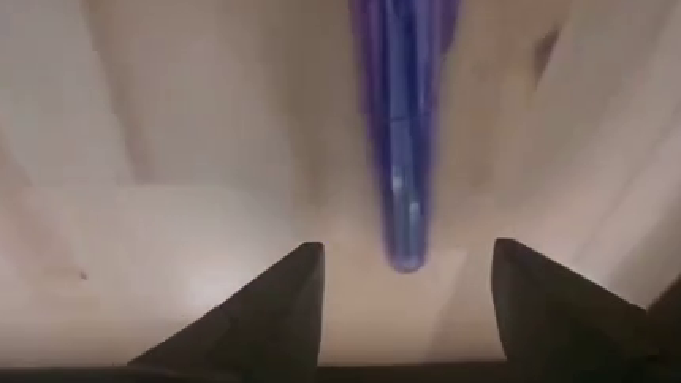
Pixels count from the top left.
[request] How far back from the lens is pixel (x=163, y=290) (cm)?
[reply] roughly 14.3 cm
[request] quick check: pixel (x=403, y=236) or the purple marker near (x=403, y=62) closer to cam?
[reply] the purple marker near (x=403, y=62)
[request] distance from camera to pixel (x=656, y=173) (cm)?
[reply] roughly 11.7 cm
